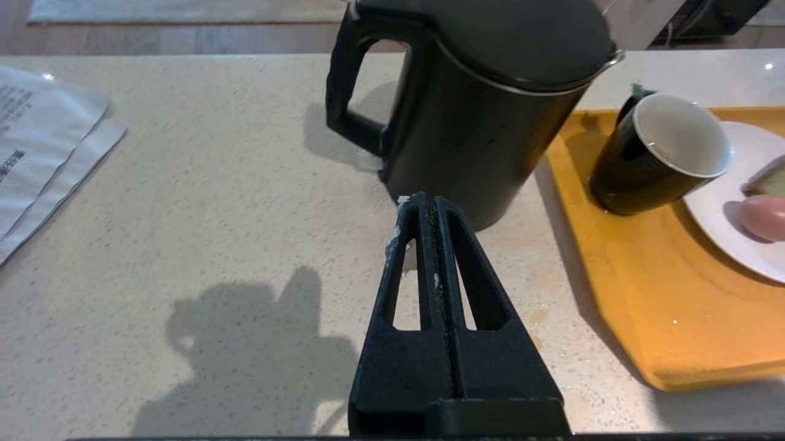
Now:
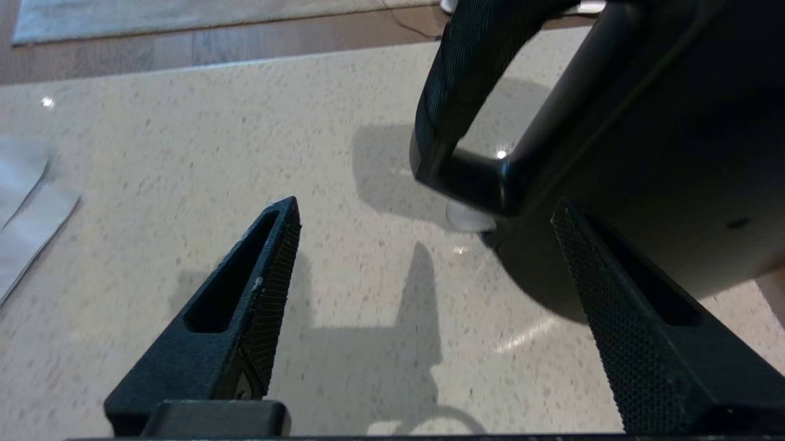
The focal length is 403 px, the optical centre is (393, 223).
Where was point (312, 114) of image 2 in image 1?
[281, 93]
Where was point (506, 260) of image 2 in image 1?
[390, 189]
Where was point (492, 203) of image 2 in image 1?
[374, 149]
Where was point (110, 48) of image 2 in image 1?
[119, 34]
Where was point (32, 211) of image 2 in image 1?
[97, 133]
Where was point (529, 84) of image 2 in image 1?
hidden
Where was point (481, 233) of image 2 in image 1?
[377, 171]
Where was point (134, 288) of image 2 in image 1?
[158, 184]
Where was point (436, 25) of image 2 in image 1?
hidden
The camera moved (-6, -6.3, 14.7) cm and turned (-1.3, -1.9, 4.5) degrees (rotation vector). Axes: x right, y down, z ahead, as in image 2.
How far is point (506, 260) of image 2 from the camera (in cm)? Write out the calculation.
Same point in image 1: (390, 189)
Lens distortion: small
With the camera's turn undone = (390, 189) rotated by (1.3, 1.9, -4.5) degrees = (400, 180)
Parallax in x = 400 - 506 = -106 px
Pixels from centre = 400 - 393 = 7 px
Depth = (focal length * move right - pixels from centre * move ahead) / parallax = (403 * (-6) - 7 * 14.7) / (-106) = (-2418 - 102.9) / (-106) = -2520.9 / (-106) = 23.8 cm
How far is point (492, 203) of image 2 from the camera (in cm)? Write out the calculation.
Same point in image 1: (374, 149)
Lens distortion: small
With the camera's turn undone = (374, 149) rotated by (1.3, 1.9, -4.5) degrees = (381, 141)
Parallax in x = 381 - 492 = -111 px
Pixels from centre = 381 - 393 = -12 px
Depth = (focal length * move right - pixels from centre * move ahead) / parallax = (403 * (-6) - (-12) * 14.7) / (-111) = (-2418 - (-176.4)) / (-111) = -2241.6 / (-111) = 20.2 cm
